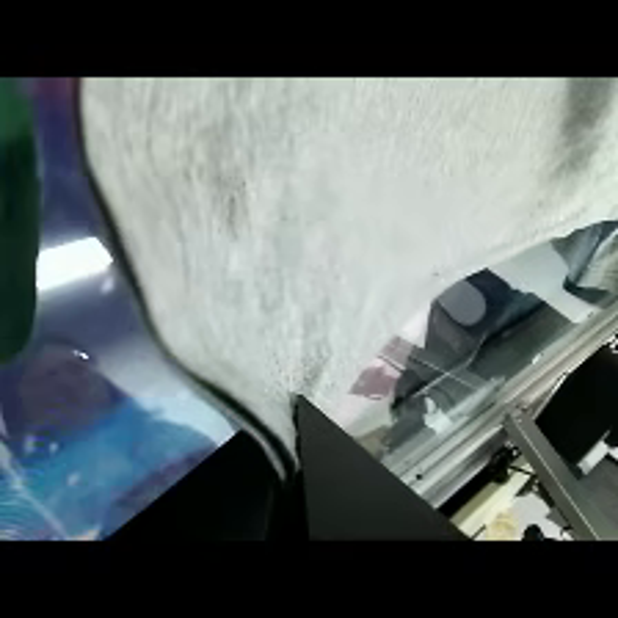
Is the spot at pixel 566,437 further back in the scene than the spot at pixel 542,442? Reply YES or NO.
YES.
How far is the spot at pixel 594,387 from the spot at pixel 586,415? (Unit: mm)
34
Of the spot at pixel 586,415 and the spot at pixel 566,486, which lies nearer to the camera?
spot at pixel 566,486
How far away from the viewer does the spot at pixel 594,387 sit? (Unit: mm)
759
what is distance of the spot at pixel 577,417 to the camera
(Unit: mm)
776
How far away from the viewer does the spot at pixel 564,448 sit? (Unit: mm)
804
Q: distance between the spot at pixel 577,417 and the spot at pixel 542,442? (Unit: mm)
147
